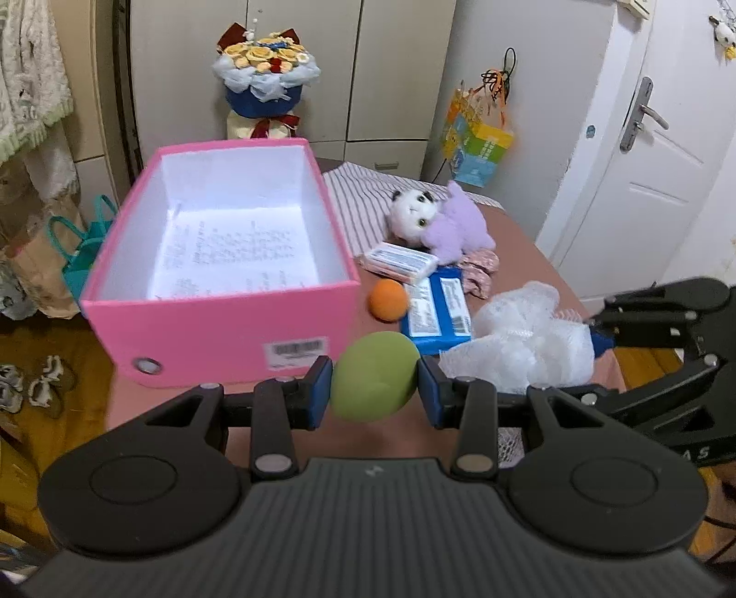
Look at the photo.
The orange ball at pixel (389, 300): how wide? No need to be exact.
43 mm

The counter at pixel (515, 239) vs the plush toy at pixel (442, 221), which is nearer the lens?
the plush toy

Need the closer of the green egg-shaped sponge at pixel (374, 375) and the orange ball at pixel (389, 300) to the camera.
the green egg-shaped sponge

Estimate how far from the lens the open pink box at pixel (221, 318) is. No need to be exact.
211 mm

